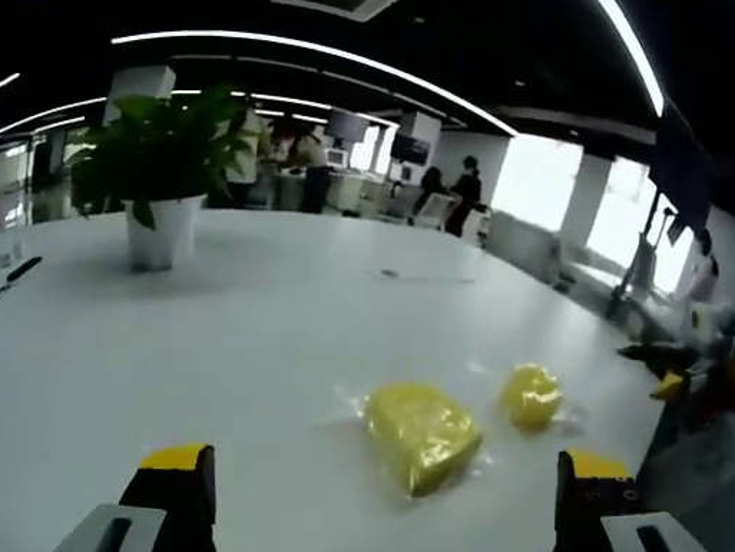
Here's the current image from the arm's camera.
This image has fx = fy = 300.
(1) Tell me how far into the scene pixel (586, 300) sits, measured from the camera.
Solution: 74.1 inches
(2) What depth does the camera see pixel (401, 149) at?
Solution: 142.2 inches
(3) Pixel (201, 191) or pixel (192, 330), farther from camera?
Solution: pixel (201, 191)
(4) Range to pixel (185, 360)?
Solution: 10.8 inches
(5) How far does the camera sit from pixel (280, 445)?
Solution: 8.4 inches
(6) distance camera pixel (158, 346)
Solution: 11.0 inches
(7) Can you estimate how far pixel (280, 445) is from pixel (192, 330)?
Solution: 7.7 inches
